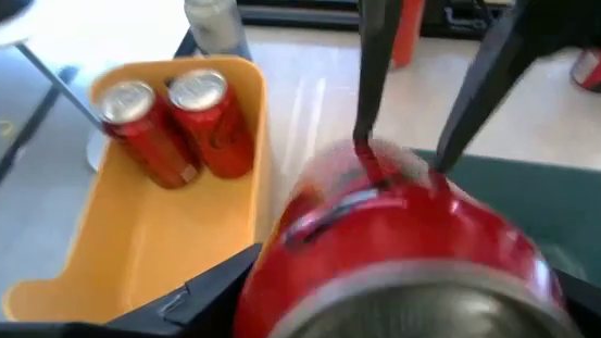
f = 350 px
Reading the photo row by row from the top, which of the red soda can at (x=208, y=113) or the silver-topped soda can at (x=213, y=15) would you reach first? the silver-topped soda can
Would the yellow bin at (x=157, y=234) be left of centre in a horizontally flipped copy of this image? no
